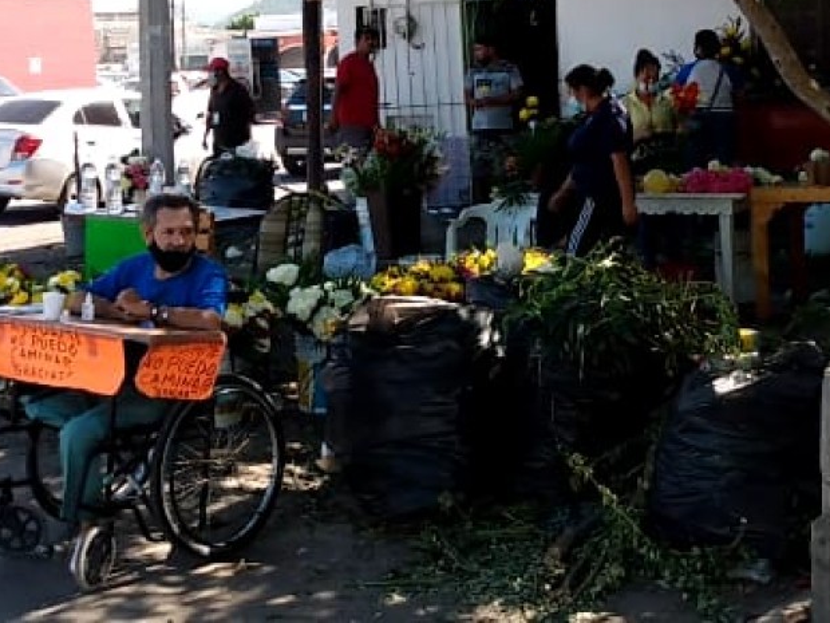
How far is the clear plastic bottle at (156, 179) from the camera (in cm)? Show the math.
Endpoints: (158, 158), (156, 195)
Actual size ≈ 22.6 cm
Apparent size = √((158 − 156)² + (195 − 158)²) = 37 px
Focal length ≈ 1410 px
Depth = focal length × actual size ÷ apparent size = 1410 × 22.6 ÷ 37 = 861.2 cm
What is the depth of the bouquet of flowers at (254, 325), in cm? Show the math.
Endpoints: (256, 289), (256, 353)
Actual size ≈ 29.9 cm
Apparent size = 353 − 289 = 64 px
Depth = focal length × actual size ÷ apparent size = 1410 × 29.9 ÷ 64 = 658.7 cm
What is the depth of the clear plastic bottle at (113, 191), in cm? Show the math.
Endpoints: (113, 162), (114, 214)
Actual size ≈ 34.7 cm
Apparent size = √((114 − 113)² + (214 − 162)²) = 52 px
Depth = focal length × actual size ÷ apparent size = 1410 × 34.7 ÷ 52 = 940.9 cm
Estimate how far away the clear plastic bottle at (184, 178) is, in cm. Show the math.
Endpoints: (181, 161), (184, 194)
Actual size ≈ 25.0 cm
Apparent size = √((184 − 181)² + (194 − 161)²) = 33 px
Depth = focal length × actual size ÷ apparent size = 1410 × 25.0 ÷ 33 = 1068.2 cm
